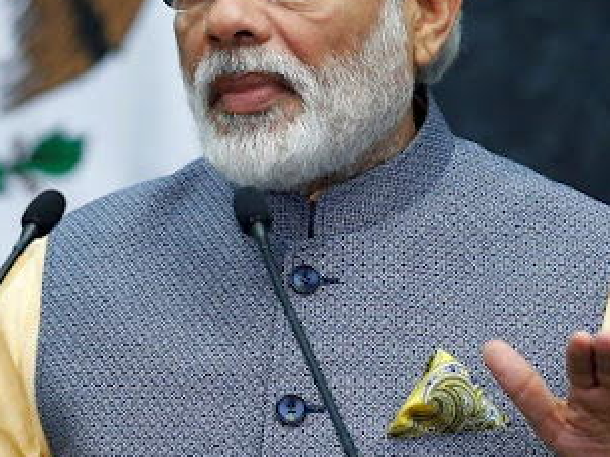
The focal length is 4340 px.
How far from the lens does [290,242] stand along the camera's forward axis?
17.9 feet

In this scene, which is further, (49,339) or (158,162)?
(158,162)

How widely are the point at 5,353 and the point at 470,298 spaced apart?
629 millimetres

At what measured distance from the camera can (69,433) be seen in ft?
17.2

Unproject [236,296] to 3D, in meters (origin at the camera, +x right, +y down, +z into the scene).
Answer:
(-0.09, 0.09, 5.40)

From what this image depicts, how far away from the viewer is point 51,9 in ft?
24.5

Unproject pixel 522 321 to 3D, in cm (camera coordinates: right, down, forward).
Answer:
(26, 11, 519)

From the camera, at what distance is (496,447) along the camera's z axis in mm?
4990

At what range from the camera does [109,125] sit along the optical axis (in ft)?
24.3

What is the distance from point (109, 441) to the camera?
5186 mm

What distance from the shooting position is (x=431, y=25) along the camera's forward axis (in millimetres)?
5780

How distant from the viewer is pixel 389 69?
5.54m

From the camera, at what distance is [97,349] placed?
5.34 metres

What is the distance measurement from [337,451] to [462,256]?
0.46 m

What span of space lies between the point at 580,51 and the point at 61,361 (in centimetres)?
209

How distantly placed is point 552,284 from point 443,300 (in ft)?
0.44

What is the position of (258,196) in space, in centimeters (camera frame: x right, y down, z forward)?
(-5, -4, 487)

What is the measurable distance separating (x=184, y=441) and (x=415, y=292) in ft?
1.19

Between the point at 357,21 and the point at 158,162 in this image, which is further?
the point at 158,162

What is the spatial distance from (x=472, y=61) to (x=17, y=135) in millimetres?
805
